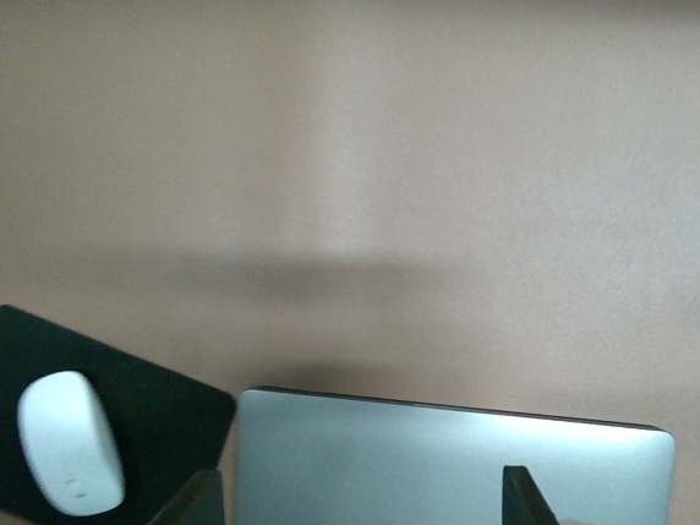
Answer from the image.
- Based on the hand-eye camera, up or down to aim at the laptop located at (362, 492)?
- down
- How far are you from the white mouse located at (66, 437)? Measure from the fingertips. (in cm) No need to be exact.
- 29 centimeters
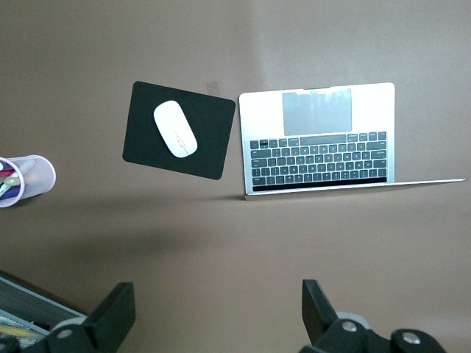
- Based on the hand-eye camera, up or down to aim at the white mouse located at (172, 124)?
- up
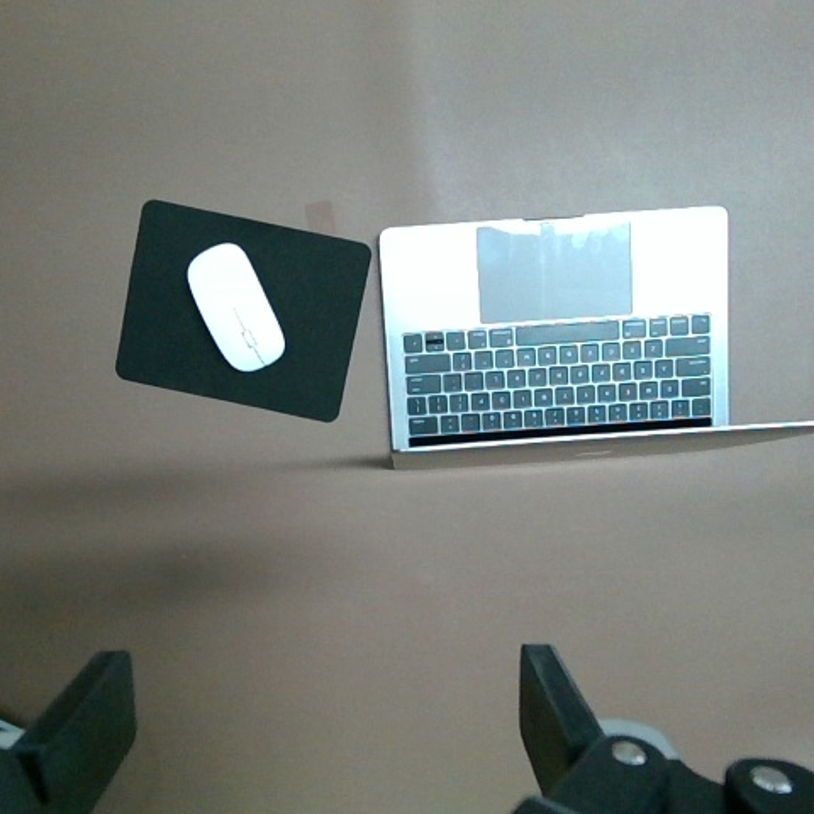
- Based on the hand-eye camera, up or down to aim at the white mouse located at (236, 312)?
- up
